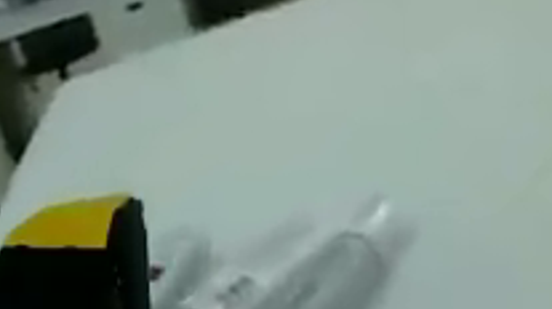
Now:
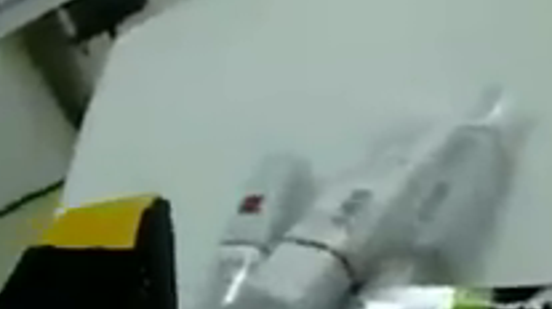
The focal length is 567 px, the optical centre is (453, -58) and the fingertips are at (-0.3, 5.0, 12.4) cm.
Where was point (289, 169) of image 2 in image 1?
[192, 244]
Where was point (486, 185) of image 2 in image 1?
[355, 288]
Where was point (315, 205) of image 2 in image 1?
[210, 280]
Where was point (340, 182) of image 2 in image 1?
[233, 264]
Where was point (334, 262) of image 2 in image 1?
out of view
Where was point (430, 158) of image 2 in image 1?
[308, 258]
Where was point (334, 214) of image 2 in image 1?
[221, 293]
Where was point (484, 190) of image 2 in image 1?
[352, 292]
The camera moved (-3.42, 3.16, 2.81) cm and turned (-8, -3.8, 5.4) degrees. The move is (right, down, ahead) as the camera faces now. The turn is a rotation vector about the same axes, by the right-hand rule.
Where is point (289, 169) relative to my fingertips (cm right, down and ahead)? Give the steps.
In image 1: (192, 244)
Lens distortion: too large to triangulate
Estimated depth ≈ 30.4 cm
Right of the camera ≈ -9.7 cm
Down from the camera ≈ 13.3 cm
From the fingertips = (right, down, depth) − fingertips = (-9.7, 13.3, 30.4) − (-0.3, 5.0, 12.4) = (-9.4, 8.3, 18.0) cm
If I closed now, would that point be between the fingertips? no
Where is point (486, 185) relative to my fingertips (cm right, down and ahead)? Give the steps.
In image 1: (355, 288)
Lens distortion: too large to triangulate
Estimated depth ≈ 25.8 cm
Right of the camera ≈ 1.6 cm
Down from the camera ≈ 11.9 cm
From the fingertips = (right, down, depth) − fingertips = (1.6, 11.9, 25.8) − (-0.3, 5.0, 12.4) = (1.9, 6.9, 13.4) cm
If I closed now, would that point be between the fingertips? no
